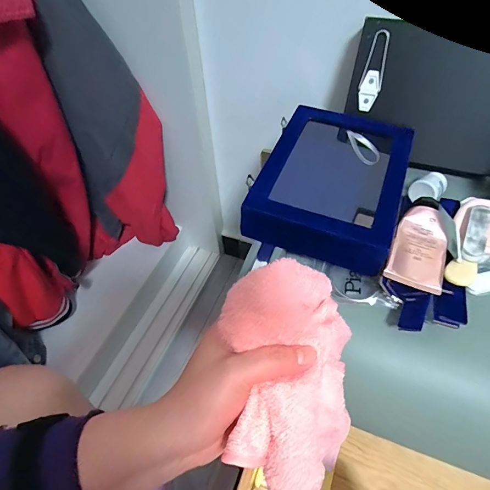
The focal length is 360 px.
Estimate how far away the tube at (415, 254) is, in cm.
36.4
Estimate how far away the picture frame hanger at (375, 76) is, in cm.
45.4
